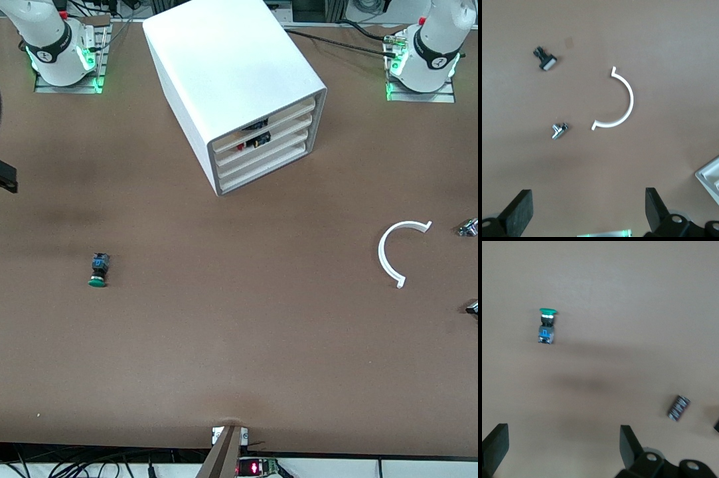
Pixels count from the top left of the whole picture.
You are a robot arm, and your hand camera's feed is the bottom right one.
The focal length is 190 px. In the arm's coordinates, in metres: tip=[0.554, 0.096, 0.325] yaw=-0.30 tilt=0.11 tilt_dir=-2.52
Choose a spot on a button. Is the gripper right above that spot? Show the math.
Button: at (546, 325)
Spot straight below the gripper: (581, 358)
Error right in the picture ≈ -0.079 m
Error up in the picture ≈ 0.082 m
Picture right, in the arm's axes = (cos(yaw), sin(yaw)) = (cos(-0.30), sin(-0.30)) = (0.955, -0.296)
Picture up, in the arm's axes = (-sin(yaw), cos(yaw)) = (0.296, 0.955)
Move = error right × picture right + error up × picture up = -0.079 × (0.955, -0.296) + 0.082 × (0.296, 0.955) = (-0.051, 0.102) m
Target = tip + move = (0.554, 0.096) + (-0.051, 0.102) = (0.503, 0.198) m
Distance to move = √((-0.051)² + 0.102²) = 0.114 m
Lined up (within 0.02 m)? 0.114 ≥ 0.02, so no
